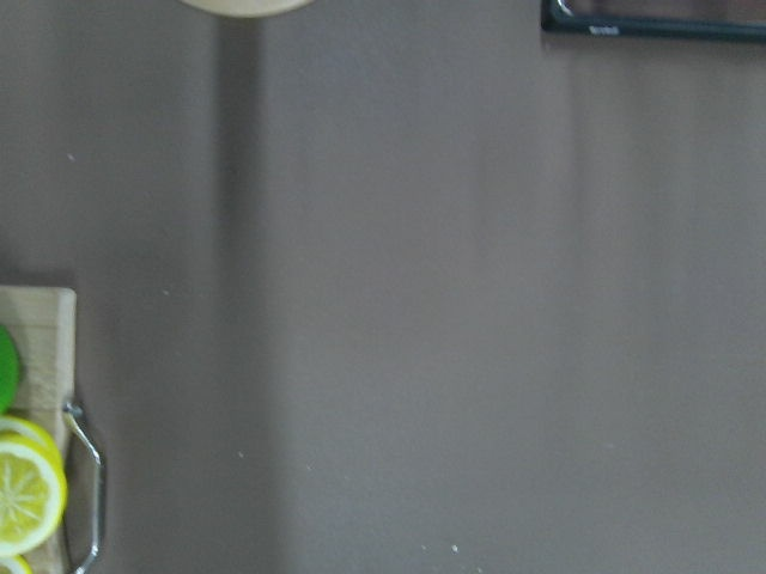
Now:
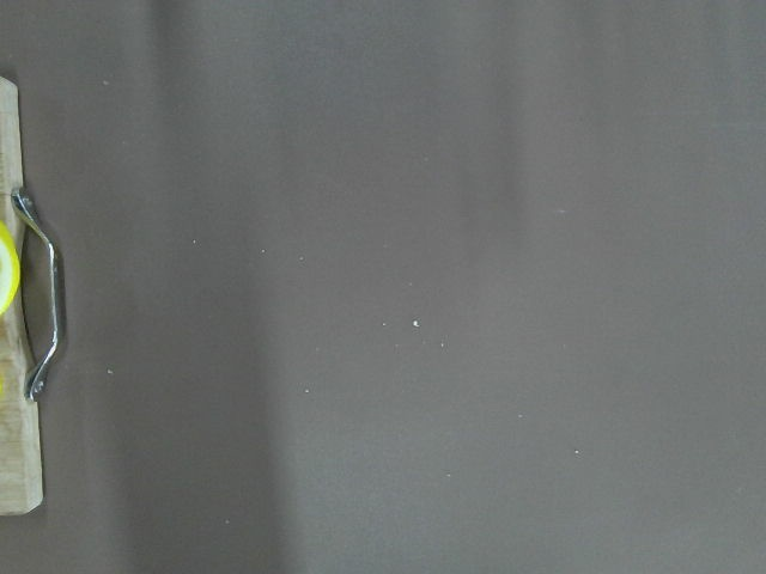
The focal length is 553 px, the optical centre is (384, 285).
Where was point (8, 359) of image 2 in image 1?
[45, 569]
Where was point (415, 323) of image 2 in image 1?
[455, 548]
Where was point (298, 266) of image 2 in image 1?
[341, 485]
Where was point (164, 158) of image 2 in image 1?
[217, 370]
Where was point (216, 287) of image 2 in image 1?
[258, 502]
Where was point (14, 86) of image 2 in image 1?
[74, 294]
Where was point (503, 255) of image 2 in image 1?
[545, 486]
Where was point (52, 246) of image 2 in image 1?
[97, 455]
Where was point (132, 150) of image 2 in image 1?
[185, 360]
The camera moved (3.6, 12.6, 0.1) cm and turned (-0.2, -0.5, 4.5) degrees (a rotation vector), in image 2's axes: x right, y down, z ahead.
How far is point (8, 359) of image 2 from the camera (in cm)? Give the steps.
In image 1: (45, 569)
Lens distortion: small
With the camera's turn undone = (45, 569) rotated by (0.2, 0.5, -4.5) degrees = (75, 590)
Parallax in y = 590 − 359 = 231 px
Pixels from centre = 590 − 285 = 305 px
Depth = (focal length × move down − pixels from centre × move ahead) ÷ parallax = (553 × 12.6 − 305 × 0.1) ÷ 231 = (6967.8 − 30.5) ÷ 231 = 6937.3 ÷ 231 = 30.0 cm
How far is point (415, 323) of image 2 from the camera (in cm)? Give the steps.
In image 1: (455, 548)
Lens distortion: small
With the camera's turn undone = (455, 548) rotated by (0.2, 0.5, -4.5) degrees = (480, 539)
Parallax in y = 539 − 323 = 216 px
Pixels from centre = 539 − 285 = 254 px
Depth = (focal length × move down − pixels from centre × move ahead) ÷ parallax = (553 × 12.6 − 254 × 0.1) ÷ 216 = (6967.8 − 25.4) ÷ 216 = 6942.4 ÷ 216 = 32.1 cm
